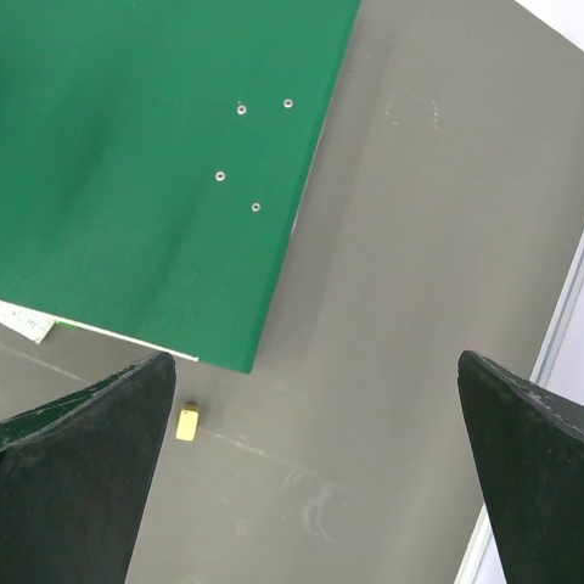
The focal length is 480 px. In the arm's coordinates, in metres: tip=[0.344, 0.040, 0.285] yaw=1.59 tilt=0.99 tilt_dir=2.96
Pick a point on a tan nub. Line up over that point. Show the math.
Tan nub: pixel (186, 422)
Spot straight below the gripper: (241, 348)
Error right in the picture ≈ -0.034 m
Error up in the picture ≈ -0.057 m
Picture right, in the arm's axes = (cos(yaw), sin(yaw)) = (cos(1.59), sin(1.59)) = (-0.019, 1.000)
Picture up, in the arm's axes = (-sin(yaw), cos(yaw)) = (-1.000, -0.019)
Move = error right × picture right + error up × picture up = -0.034 × (-0.019, 1.000) + (-0.057) × (-1.000, -0.019) = (0.058, -0.033) m
New position = tip + move = (0.344, 0.040) + (0.058, -0.033) = (0.402, 0.007) m
Length of the move = √(0.058² + (-0.033)²) = 0.067 m
Lined up before moving (within 0.02 m)? 0.067 ≥ 0.02, so no
